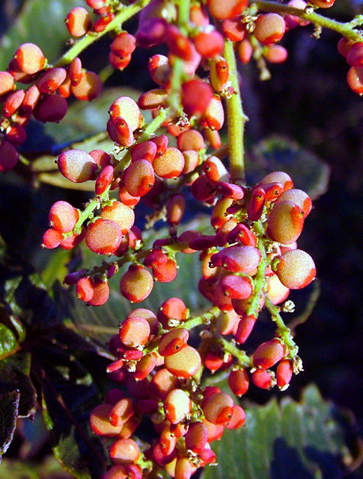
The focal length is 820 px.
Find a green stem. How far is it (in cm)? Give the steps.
Position in the image: (235, 118)
Edges: (229, 40), (238, 178)
Size in pixels = √((238 - 229)² + (178 - 40)²) = 138 px
Real size ≈ 2.0 cm
Distance from the camera = focal length × real size / size in pixels = 820 × 2.0 / 138 = 11.9 cm
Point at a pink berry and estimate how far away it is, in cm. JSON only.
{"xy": [77, 166], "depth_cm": 10.4}
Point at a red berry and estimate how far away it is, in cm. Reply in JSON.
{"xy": [296, 269], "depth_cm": 10.3}
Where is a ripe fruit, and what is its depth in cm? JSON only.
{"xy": [285, 222], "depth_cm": 10.1}
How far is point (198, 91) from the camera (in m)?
0.079
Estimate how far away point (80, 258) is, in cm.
15.3
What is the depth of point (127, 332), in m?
0.106
